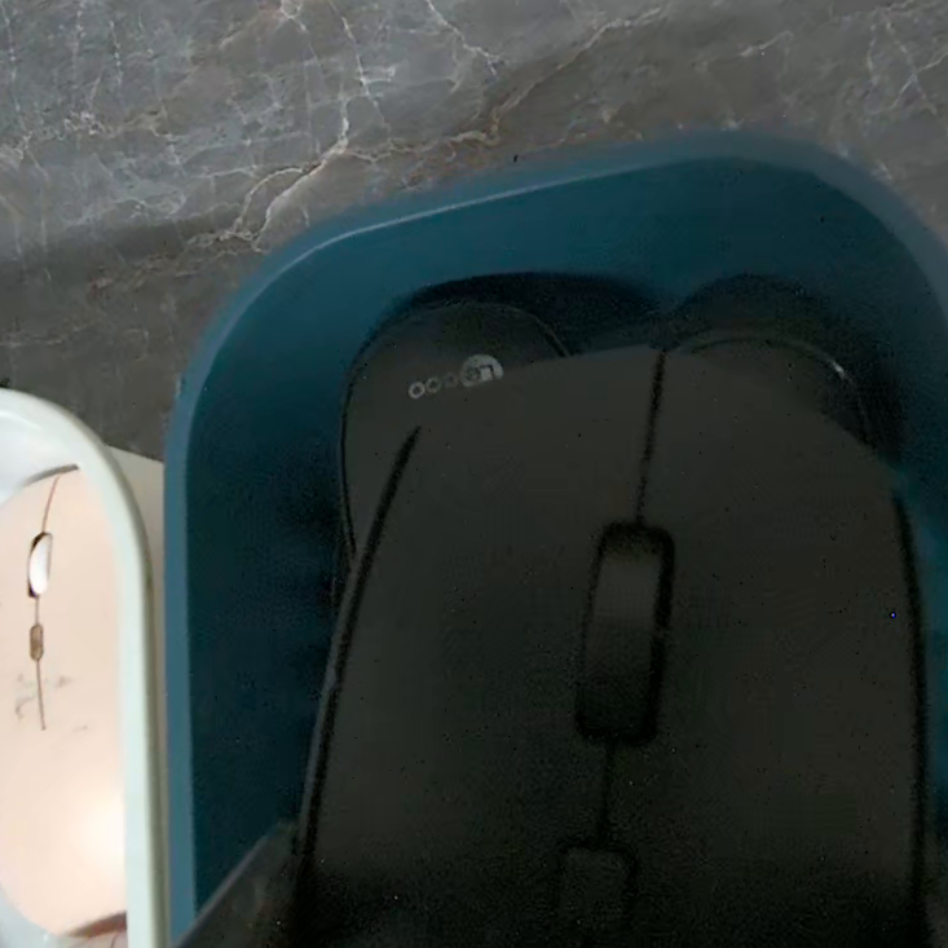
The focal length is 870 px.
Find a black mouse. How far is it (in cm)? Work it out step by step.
Pixel: (611, 878)
Edge pixels: (316, 744), (924, 744)
Size in the image = 924 - 316 = 608 px
Physical size ≈ 5.2 cm
Depth = focal length × physical size / size in the image = 870 × 5.2 / 608 = 7.4 cm
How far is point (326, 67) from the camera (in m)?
0.269
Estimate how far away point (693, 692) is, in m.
0.074
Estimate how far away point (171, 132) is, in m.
0.275
